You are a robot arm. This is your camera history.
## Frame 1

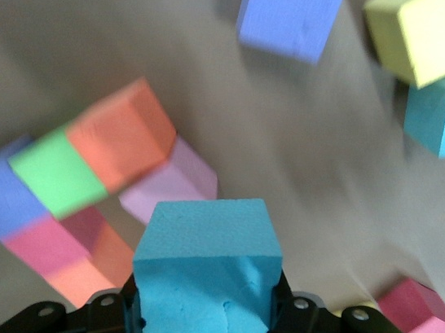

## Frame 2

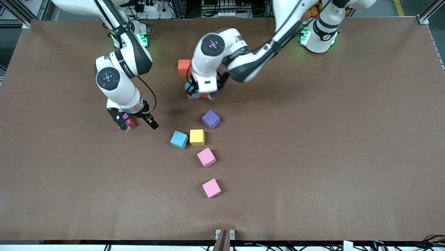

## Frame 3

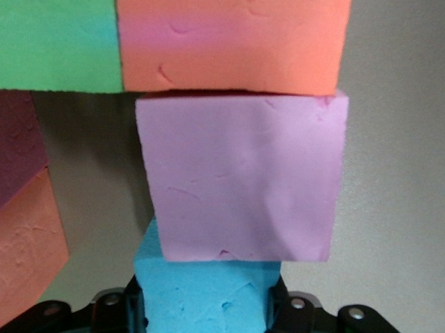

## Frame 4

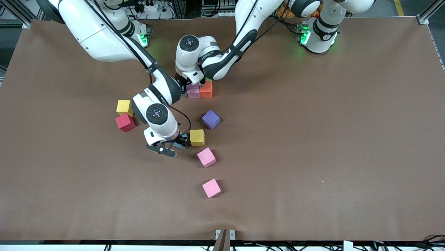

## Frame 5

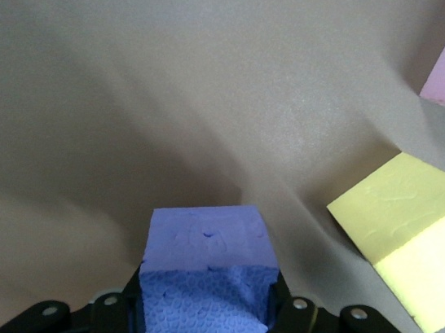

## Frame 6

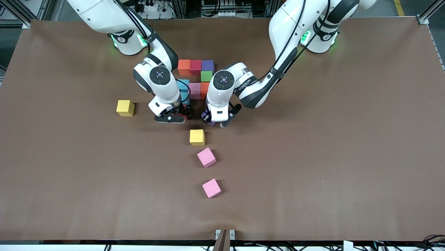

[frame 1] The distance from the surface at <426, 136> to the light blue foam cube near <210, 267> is 24.0 centimetres.
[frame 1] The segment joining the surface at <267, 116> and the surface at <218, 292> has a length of 20.8 centimetres.
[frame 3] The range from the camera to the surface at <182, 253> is 10.3 centimetres.
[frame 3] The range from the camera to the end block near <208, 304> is 12.0 centimetres.
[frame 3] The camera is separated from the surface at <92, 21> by 7.8 centimetres.
